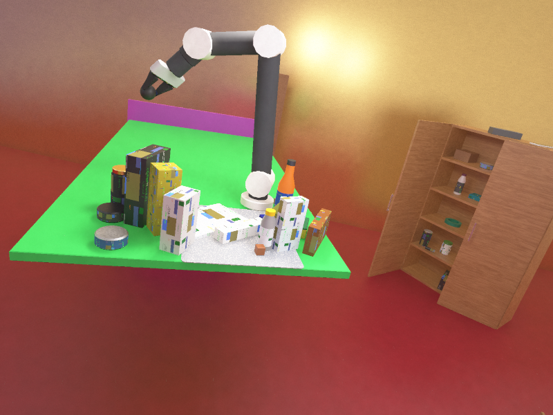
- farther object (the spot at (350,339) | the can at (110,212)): the spot at (350,339)
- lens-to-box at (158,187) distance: 104.5 cm
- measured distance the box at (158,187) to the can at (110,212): 19.2 cm
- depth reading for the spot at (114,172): 116.5 cm
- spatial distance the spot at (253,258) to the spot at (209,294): 120.1 cm
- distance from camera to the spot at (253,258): 108.6 cm
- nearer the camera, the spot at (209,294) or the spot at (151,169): the spot at (151,169)
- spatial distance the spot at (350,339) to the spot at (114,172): 152.7 cm
